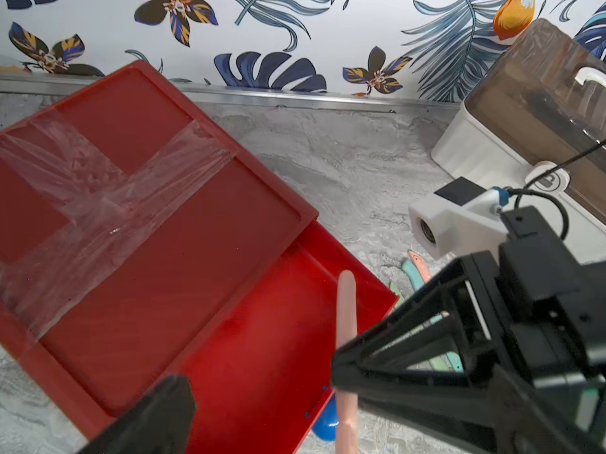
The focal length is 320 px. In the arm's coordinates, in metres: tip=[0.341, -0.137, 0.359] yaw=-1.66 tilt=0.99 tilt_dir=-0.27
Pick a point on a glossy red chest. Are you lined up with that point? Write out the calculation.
Glossy red chest: at (215, 249)
Going straight down, the gripper lands at: (289, 396)
Error right in the image ≈ -0.061 m
Error up in the image ≈ 0.087 m
Image right, in the arm's axes = (cos(yaw), sin(yaw)) = (cos(-1.66), sin(-1.66)) = (-0.089, -0.996)
Image up, in the arm's axes = (-sin(yaw), cos(yaw)) = (0.996, -0.089)
Move = error right * image right + error up * image up = -0.061 * (-0.089, -0.996) + 0.087 * (0.996, -0.089) = (0.092, 0.053) m
Target = tip + move = (0.341, -0.137) + (0.092, 0.053) = (0.433, -0.084) m
Distance to move = sqrt(0.092^2 + 0.053^2) = 0.106 m
Lined up (within 0.02 m)? 0.106 >= 0.02, so no
